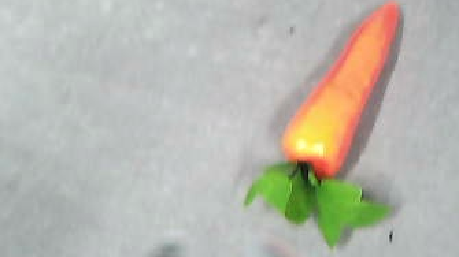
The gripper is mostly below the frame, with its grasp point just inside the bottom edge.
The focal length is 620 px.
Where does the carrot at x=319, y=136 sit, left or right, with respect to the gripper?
right
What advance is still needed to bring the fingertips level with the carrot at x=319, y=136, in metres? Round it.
0.22
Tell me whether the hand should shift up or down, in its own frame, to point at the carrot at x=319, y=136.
down
